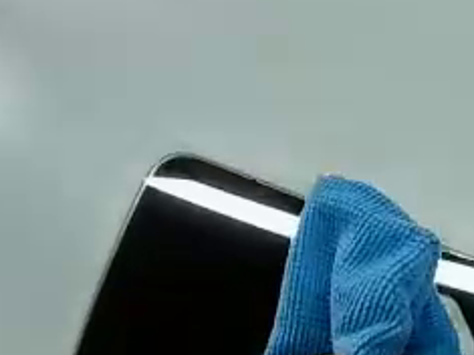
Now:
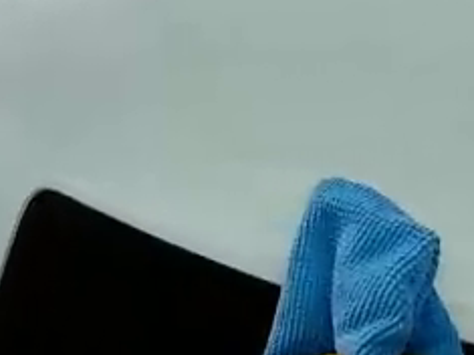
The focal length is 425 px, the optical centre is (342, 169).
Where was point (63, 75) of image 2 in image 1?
[153, 49]
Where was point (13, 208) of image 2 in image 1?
[97, 188]
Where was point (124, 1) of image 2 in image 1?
out of view
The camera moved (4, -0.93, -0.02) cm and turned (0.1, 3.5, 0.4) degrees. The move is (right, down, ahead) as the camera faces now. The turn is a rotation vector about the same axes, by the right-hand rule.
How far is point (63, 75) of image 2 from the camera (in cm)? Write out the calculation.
Match in image 1: (153, 49)
Lens distortion: too large to triangulate
Estimated depth ≈ 18.1 cm
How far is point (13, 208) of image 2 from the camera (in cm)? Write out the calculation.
Match in image 1: (97, 188)
Lens distortion: too large to triangulate
Estimated depth ≈ 15.7 cm
